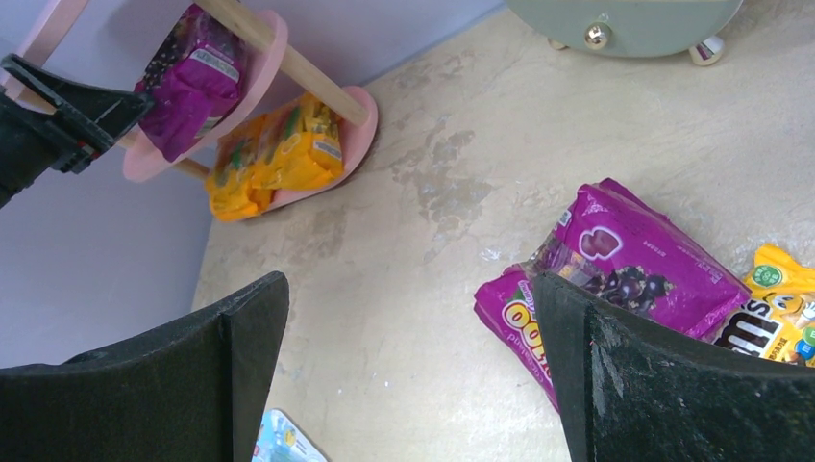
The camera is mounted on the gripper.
Prompt: Which word, left or right, makes 'the yellow pack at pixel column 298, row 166 is not to the ___ of the gripper' false from the camera's view?
Response: left

Prompt: The purple bag at pixel column 196, row 67 gets reached by a sideways scan starting at the image centre if the scan goes which way, right or left?
Response: left

